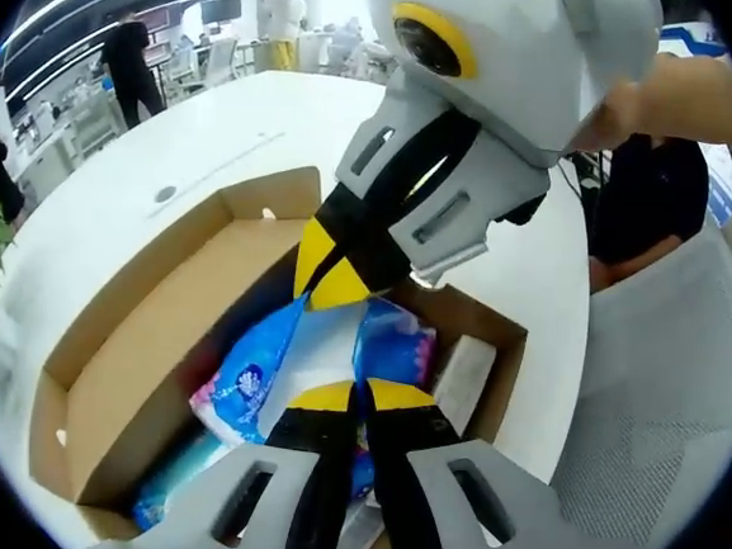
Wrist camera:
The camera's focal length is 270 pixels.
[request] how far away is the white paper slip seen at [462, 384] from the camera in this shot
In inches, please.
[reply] Around 6 in.
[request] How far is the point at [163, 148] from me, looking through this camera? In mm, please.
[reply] Around 413 mm.
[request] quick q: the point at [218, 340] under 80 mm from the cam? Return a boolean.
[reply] False
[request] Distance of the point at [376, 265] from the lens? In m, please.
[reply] Around 0.11 m.
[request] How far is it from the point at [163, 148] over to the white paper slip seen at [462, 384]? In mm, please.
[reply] Around 662 mm.
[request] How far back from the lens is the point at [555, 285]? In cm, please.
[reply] Around 27 cm.
